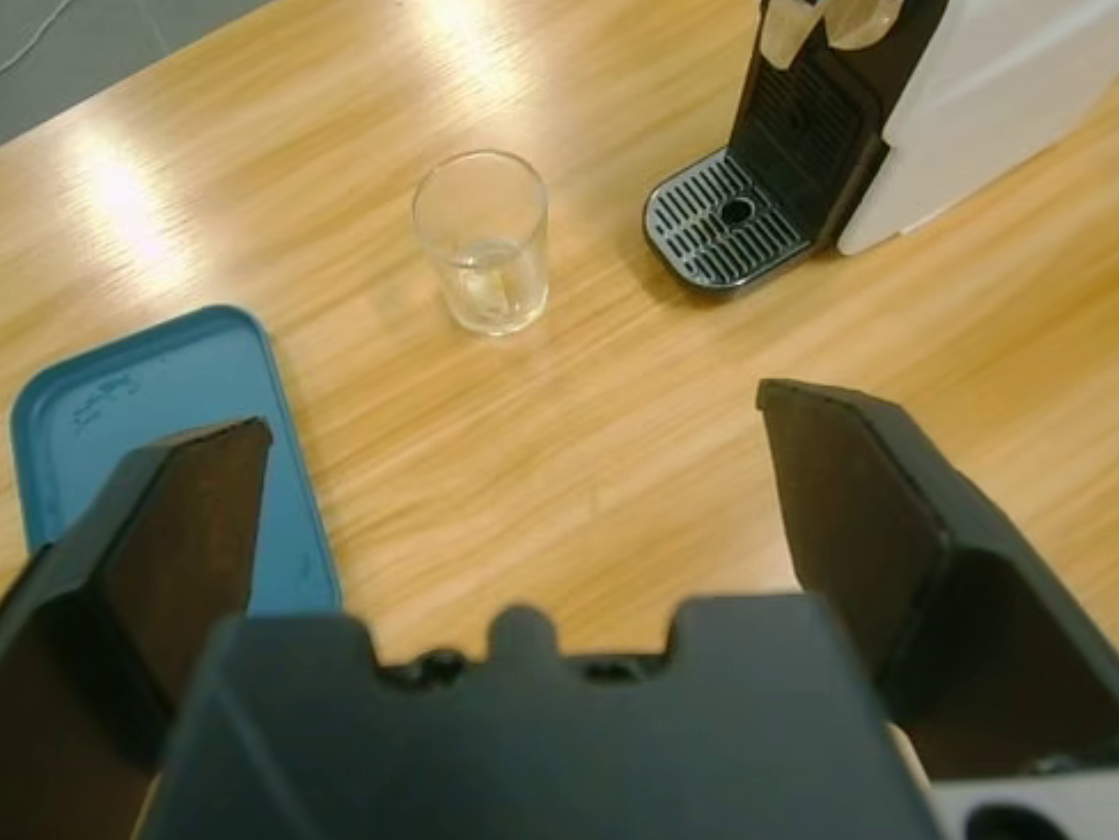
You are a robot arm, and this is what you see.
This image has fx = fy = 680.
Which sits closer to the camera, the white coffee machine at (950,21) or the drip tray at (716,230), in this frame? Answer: white coffee machine
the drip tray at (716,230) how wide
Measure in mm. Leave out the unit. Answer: 83
